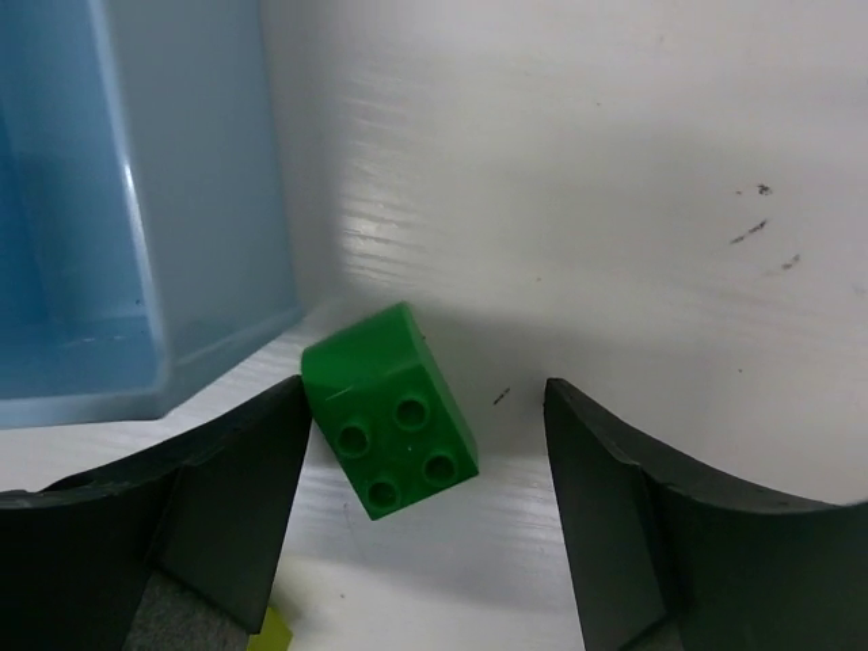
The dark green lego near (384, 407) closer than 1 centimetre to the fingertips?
No.
